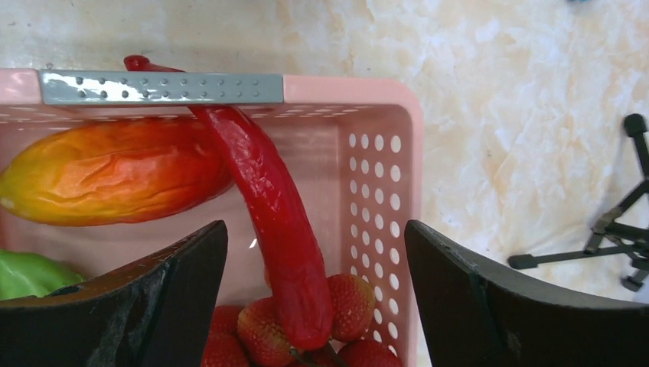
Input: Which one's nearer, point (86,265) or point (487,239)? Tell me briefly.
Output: Point (86,265), by the look of it.
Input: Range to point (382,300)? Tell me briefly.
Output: Approximately 19.3 centimetres.
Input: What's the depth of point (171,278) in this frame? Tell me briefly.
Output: The depth is 9.1 centimetres.
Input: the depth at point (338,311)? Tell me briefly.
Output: Roughly 17.7 centimetres from the viewpoint.
